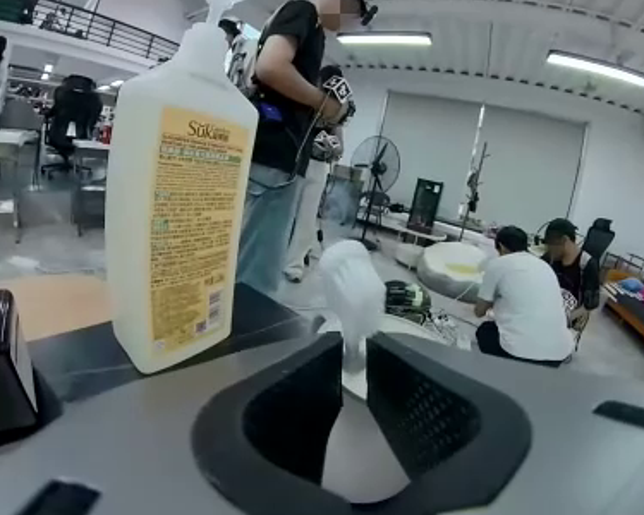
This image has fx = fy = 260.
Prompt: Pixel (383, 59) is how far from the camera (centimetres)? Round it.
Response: 333 cm or so.

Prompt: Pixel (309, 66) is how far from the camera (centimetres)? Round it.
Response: 73 cm or so.

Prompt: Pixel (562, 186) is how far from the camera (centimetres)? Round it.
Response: 285 cm or so.

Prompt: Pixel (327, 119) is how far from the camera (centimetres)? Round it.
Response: 84 cm or so.

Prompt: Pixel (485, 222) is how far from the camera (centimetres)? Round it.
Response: 365 cm or so.

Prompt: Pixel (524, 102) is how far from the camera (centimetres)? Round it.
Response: 271 cm or so.

